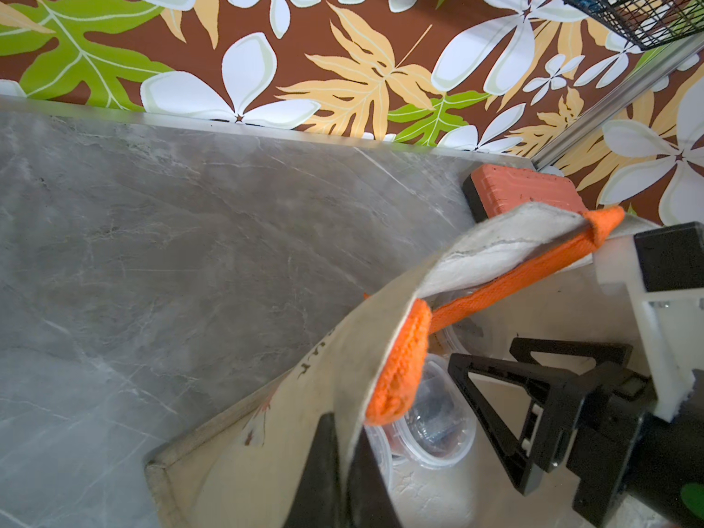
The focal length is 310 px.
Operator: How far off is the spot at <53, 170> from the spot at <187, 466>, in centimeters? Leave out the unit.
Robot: 28
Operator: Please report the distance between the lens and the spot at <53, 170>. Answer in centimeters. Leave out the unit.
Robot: 29
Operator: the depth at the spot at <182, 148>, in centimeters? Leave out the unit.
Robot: 36
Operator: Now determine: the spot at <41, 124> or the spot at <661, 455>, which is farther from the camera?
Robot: spot at <41, 124>
